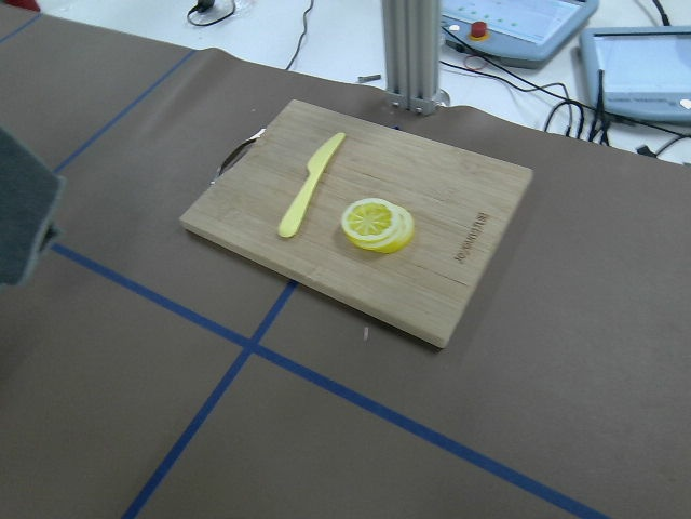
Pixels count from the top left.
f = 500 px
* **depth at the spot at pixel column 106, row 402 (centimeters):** 46
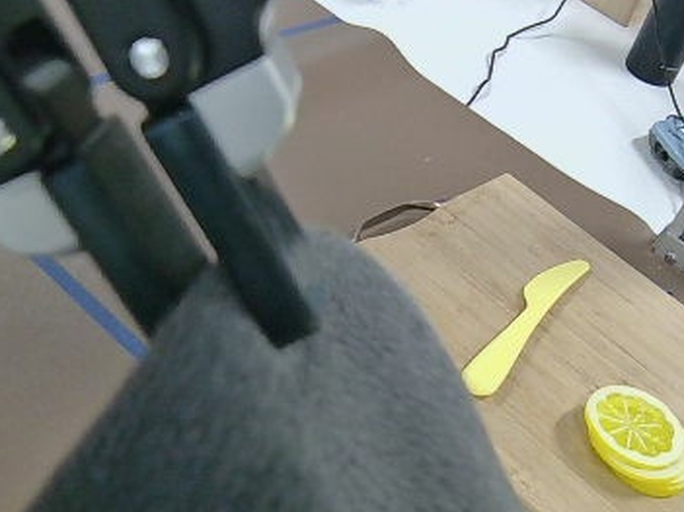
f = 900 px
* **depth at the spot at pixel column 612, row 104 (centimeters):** 110
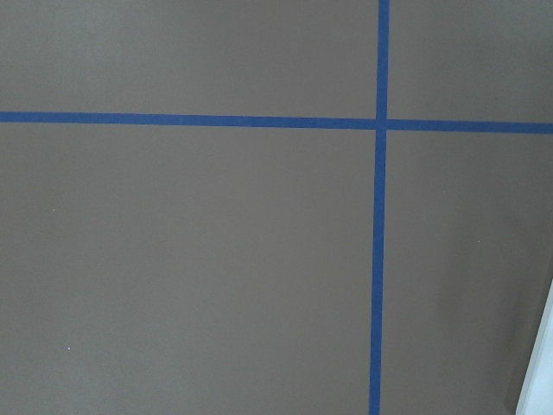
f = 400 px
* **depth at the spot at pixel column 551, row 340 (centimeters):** 36
